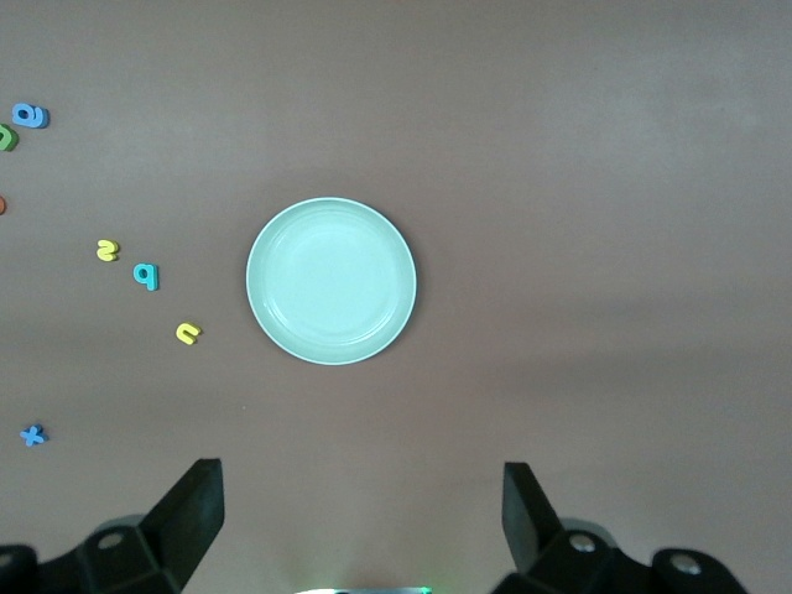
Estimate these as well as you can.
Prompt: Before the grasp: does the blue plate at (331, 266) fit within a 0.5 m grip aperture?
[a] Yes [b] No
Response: [a]

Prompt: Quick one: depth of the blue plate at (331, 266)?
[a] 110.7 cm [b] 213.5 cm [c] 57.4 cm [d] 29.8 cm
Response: [c]

